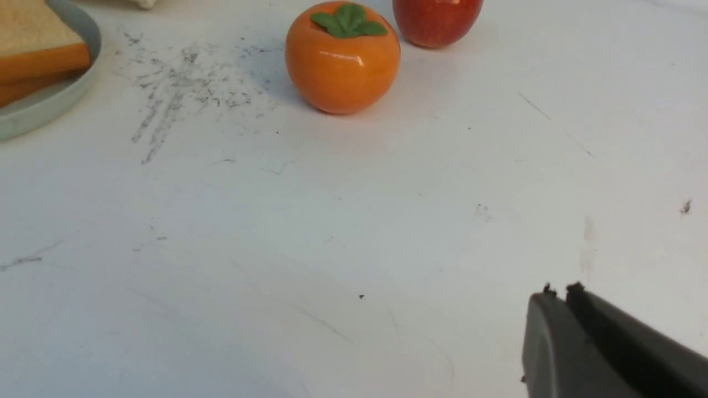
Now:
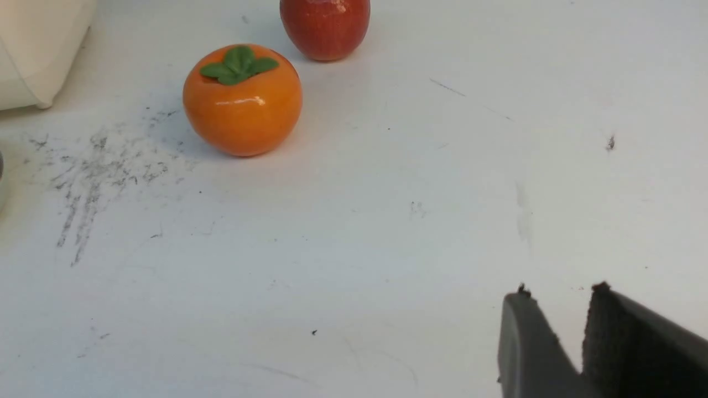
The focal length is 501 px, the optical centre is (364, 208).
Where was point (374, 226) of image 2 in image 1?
[437, 216]
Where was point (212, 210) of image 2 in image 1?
[284, 152]
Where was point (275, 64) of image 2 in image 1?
[384, 31]
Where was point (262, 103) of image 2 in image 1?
[362, 64]
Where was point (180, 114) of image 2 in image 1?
[272, 53]
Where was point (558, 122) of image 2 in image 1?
[638, 172]
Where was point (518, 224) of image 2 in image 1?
[578, 257]
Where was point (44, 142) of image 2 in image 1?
[137, 40]
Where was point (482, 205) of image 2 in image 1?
[547, 228]
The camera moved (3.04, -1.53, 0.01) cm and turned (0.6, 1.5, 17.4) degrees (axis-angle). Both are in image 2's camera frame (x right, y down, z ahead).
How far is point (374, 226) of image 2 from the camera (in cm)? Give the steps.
Match in image 1: (437, 216)
Lens distortion: small
With the camera's turn undone = (437, 216) rotated by (-0.6, -1.5, -17.4) degrees = (424, 201)
Shift in x = 424 - 374 = 50 px
Pixels from centre = 424 - 364 = 60 px
Depth = (focal length × move right - pixels from centre × move ahead) / shift = (501 × 3.04 - 60 × 0.01) / 50 = (1523.04 - 0.6) / 50 = 1522.44 / 50 = 30.4 cm
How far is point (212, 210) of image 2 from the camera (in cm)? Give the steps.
Match in image 1: (284, 152)
Lens distortion: small
With the camera's turn undone = (284, 152) rotated by (-0.6, -1.5, -17.4) degrees = (258, 186)
Shift in x = 258 - 212 = 46 px
Pixels from centre = 258 - 364 = -106 px
Depth = (focal length × move right - pixels from centre × move ahead) / shift = (501 × 3.04 - (-106) × 0.01) / 46 = (1523.04 - (-1.06)) / 46 = 1524.1 / 46 = 33.1 cm
